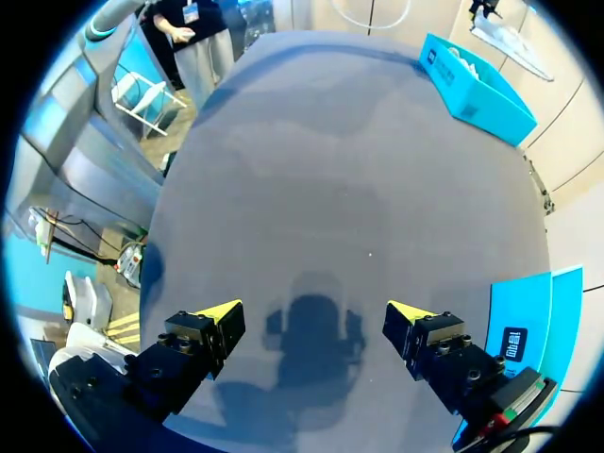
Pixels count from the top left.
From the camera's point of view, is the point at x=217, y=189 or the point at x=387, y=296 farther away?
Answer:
point at x=217, y=189
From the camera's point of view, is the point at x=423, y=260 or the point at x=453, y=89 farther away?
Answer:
point at x=453, y=89
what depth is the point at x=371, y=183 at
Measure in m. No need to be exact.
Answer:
0.30
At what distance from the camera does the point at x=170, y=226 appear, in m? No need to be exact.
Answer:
0.29
